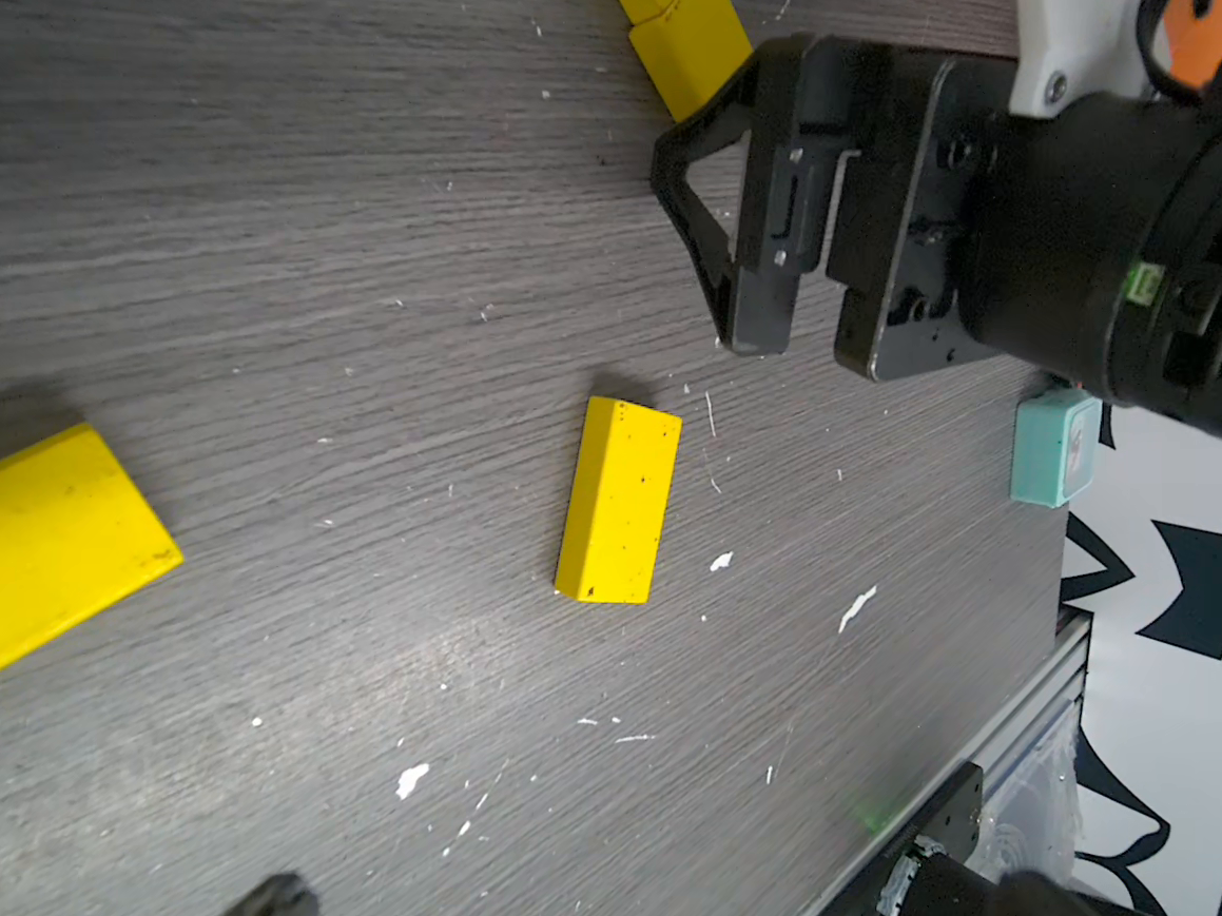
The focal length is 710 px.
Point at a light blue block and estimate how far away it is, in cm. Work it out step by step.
Position in the image: (1061, 416)
Edges: (1014, 441), (1096, 451)
Size in the image = √((1096 - 1014)² + (451 - 441)²) = 83 px
Physical size ≈ 5.3 cm
Depth = focal length × physical size / size in the image = 710 × 5.3 / 83 = 45.3 cm
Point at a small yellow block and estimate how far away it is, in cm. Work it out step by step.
Position in the image: (689, 43)
Edges: (652, 81), (732, 6)
Size in the image = √((732 - 652)² + (81 - 6)²) = 110 px
Physical size ≈ 3.2 cm
Depth = focal length × physical size / size in the image = 710 × 3.2 / 110 = 20.7 cm
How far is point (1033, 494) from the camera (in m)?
0.452
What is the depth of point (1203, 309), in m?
0.125
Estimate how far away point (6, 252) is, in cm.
13.3
